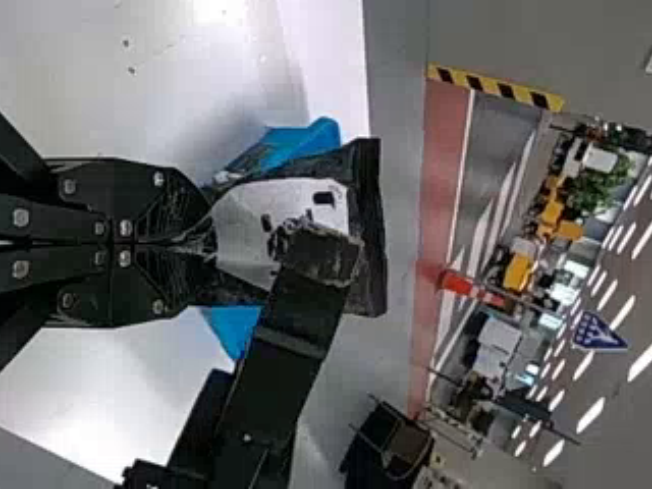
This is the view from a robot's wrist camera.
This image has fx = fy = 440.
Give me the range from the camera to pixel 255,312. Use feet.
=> 1.8
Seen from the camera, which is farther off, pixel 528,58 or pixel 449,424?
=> pixel 449,424
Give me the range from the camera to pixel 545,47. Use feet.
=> 7.0
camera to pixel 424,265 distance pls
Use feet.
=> 14.2
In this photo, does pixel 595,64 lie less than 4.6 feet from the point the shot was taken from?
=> no
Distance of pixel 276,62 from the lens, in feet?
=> 1.6
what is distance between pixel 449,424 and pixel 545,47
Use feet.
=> 21.1
